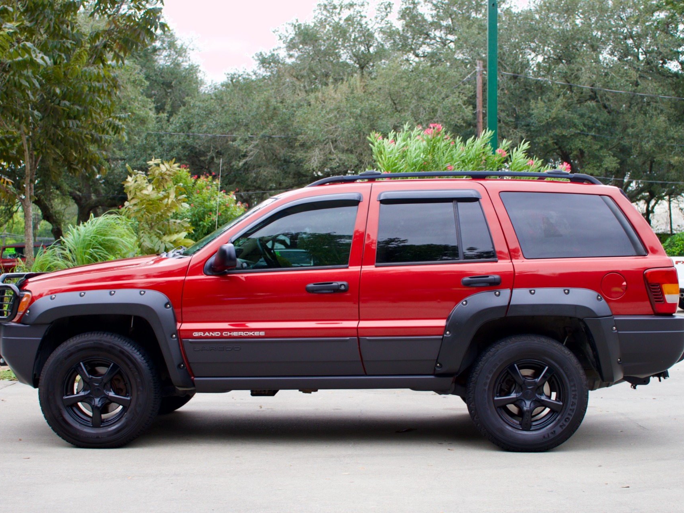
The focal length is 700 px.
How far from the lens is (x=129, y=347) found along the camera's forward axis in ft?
16.7

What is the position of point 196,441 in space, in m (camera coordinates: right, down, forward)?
(-1.15, 1.46, 5.53)

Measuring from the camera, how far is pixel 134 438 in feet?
17.1

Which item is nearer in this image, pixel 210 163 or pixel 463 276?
pixel 463 276

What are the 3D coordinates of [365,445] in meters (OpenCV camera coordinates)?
(0.18, 1.45, 5.38)

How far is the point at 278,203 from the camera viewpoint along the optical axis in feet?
17.3

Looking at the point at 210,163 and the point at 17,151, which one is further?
the point at 210,163

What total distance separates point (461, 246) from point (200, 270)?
1914 mm

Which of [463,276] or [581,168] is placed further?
[581,168]

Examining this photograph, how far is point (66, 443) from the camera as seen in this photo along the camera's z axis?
536 cm

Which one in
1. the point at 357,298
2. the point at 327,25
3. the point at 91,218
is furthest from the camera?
the point at 327,25

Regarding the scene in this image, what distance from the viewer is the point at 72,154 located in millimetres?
10787

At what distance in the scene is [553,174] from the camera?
5.56 meters

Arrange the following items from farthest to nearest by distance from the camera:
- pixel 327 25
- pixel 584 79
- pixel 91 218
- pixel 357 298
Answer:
pixel 327 25, pixel 584 79, pixel 91 218, pixel 357 298

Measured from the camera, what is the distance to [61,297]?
16.8 feet

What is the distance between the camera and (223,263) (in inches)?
193

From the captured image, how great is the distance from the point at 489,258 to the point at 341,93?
3023 centimetres

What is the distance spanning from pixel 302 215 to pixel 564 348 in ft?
7.00

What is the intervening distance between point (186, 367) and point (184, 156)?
32.6 metres

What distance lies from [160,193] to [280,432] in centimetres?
598

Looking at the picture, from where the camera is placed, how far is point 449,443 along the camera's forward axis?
5483 millimetres

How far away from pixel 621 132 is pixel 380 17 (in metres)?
16.3

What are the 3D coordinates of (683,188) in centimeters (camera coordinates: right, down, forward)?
(1809, -361, 3748)
